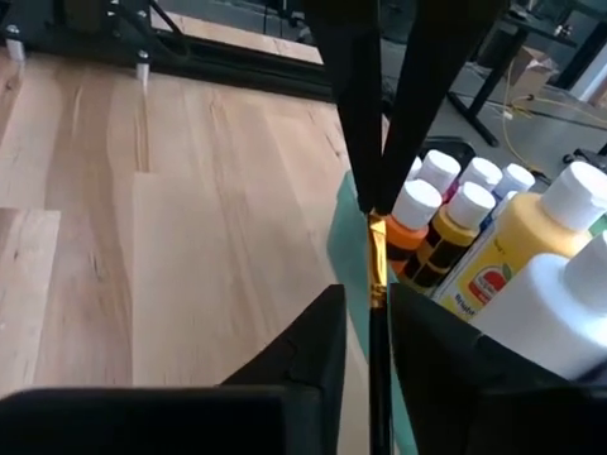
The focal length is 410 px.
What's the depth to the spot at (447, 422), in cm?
About 6.6 cm.
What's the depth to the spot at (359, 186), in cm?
About 11.9 cm.
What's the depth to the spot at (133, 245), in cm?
About 28.7 cm.
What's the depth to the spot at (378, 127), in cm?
About 10.8 cm.
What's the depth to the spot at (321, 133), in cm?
About 48.0 cm.
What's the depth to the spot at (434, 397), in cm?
About 7.1 cm.
